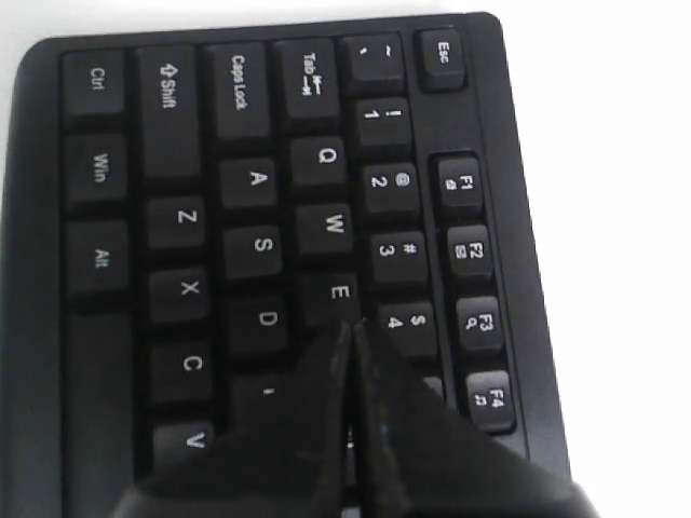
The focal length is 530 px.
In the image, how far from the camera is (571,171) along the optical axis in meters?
0.17

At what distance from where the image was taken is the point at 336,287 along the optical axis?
5.38 inches

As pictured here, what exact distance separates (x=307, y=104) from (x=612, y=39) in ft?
0.35

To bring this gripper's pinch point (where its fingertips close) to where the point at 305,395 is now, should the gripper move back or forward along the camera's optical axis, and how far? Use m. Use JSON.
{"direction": "back", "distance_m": 0.037}

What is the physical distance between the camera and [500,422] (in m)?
0.13

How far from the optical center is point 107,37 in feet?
0.49

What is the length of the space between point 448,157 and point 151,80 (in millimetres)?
82

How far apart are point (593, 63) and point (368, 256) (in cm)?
10.4

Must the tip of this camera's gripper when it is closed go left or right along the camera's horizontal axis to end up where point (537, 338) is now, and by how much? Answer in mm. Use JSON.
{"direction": "right", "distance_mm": 49}

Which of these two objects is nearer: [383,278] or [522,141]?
[383,278]

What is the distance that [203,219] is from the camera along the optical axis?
0.14 metres

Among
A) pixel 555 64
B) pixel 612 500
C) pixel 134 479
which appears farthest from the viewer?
pixel 555 64

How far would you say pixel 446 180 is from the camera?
0.14 meters

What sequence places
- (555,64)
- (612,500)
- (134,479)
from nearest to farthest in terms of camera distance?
(134,479), (612,500), (555,64)

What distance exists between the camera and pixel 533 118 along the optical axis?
0.559 ft

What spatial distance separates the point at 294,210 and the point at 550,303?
0.08m

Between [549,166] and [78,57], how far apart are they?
140mm

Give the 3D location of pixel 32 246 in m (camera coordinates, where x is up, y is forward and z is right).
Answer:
(-0.002, 0.138, -0.080)

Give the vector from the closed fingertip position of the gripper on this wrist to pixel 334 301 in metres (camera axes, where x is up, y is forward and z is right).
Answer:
(0.017, 0.016, -0.004)

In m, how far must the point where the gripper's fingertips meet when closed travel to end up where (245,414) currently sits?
0.03

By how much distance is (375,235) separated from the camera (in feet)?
0.46

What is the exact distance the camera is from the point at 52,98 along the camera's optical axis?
0.473 ft

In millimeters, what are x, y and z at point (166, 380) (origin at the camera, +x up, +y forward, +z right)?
(-35, 130, -43)

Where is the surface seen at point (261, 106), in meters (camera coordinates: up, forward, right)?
(0.035, 0.143, -0.022)

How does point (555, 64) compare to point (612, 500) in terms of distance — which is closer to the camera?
point (612, 500)

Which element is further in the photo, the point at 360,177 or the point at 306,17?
the point at 306,17

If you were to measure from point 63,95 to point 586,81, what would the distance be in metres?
0.16
